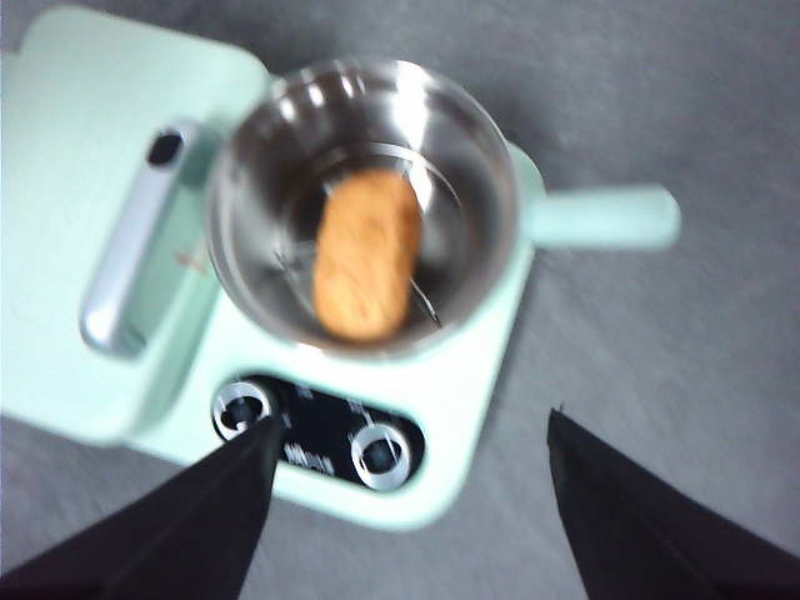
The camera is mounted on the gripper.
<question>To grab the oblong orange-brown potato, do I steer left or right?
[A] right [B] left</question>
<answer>[B]</answer>
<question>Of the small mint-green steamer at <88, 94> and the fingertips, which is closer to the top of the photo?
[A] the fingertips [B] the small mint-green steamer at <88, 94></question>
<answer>[B]</answer>
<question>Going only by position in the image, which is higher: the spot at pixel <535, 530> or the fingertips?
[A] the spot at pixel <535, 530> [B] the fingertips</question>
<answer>[B]</answer>
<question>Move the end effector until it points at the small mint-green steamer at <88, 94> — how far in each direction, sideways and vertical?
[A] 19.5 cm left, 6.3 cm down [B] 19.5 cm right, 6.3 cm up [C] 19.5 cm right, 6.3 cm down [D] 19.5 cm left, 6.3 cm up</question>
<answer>[D]</answer>
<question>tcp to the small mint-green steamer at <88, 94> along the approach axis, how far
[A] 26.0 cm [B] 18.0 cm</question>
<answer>[A]</answer>
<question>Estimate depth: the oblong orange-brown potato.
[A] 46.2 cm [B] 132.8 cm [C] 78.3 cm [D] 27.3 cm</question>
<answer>[D]</answer>
